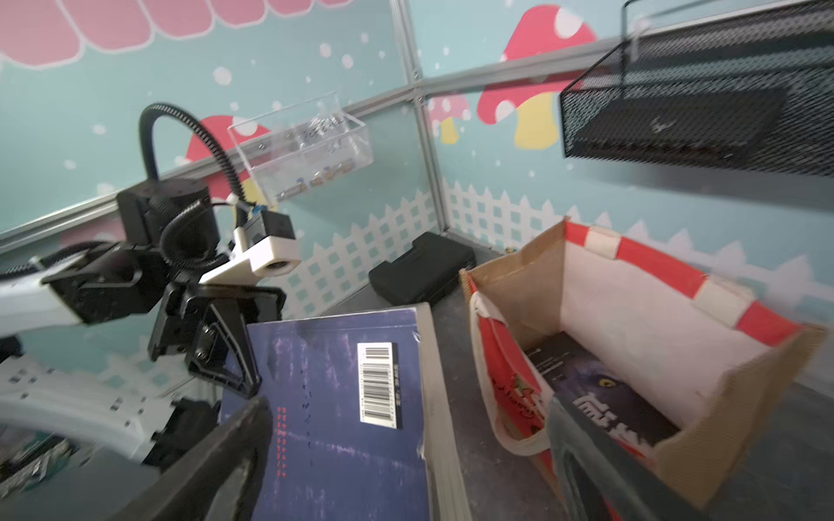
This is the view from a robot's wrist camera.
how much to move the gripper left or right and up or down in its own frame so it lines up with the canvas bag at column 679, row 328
right: 11.7 inches, then down: 5.0 inches

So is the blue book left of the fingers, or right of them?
left

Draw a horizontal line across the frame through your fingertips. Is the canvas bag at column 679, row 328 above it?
yes

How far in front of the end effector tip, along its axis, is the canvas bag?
7.7 inches

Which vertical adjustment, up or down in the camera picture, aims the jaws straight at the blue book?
down

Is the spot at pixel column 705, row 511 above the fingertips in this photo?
no

